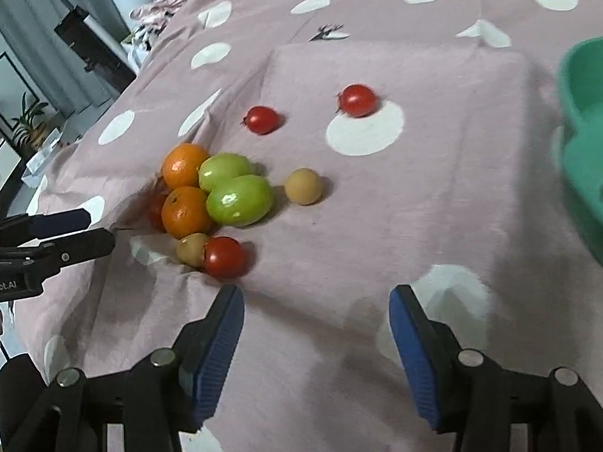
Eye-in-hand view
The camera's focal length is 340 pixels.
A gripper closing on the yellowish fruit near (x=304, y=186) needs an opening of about 28 mm.
